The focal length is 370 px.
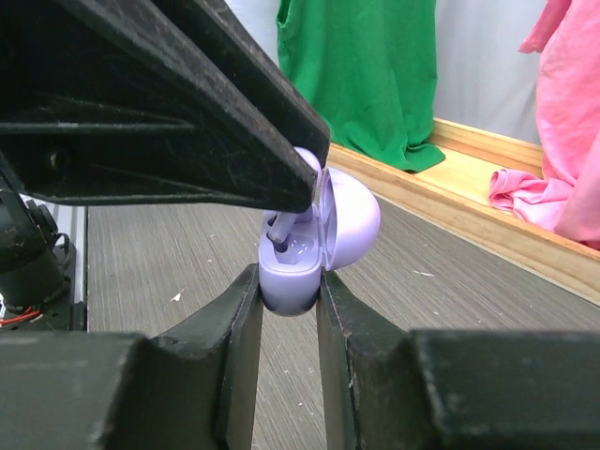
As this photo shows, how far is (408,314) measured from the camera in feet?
1.269

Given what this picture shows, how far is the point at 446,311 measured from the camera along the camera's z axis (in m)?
0.386

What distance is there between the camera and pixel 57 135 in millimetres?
97

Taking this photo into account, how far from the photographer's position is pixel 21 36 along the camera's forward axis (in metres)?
0.079

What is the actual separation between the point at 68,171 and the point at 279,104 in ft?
0.204

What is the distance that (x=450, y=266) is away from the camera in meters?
0.440

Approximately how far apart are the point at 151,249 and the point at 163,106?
460 mm

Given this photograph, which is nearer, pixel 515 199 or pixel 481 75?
pixel 515 199

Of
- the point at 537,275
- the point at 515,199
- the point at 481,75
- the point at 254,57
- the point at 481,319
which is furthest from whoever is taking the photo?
the point at 481,75

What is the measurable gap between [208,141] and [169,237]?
0.470 meters

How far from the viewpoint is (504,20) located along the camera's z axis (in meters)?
0.614

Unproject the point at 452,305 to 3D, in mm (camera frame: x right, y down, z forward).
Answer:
(168, 81, 392)

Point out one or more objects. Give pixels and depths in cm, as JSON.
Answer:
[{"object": "lavender charging case", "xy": [292, 272], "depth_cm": 11.1}]

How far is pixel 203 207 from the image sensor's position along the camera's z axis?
592 mm

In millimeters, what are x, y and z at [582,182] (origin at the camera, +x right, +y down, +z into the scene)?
(285, -46, 361)

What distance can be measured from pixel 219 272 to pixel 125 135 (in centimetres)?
37.8

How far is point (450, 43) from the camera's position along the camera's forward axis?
2.364 ft

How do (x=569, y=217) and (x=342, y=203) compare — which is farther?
(x=569, y=217)
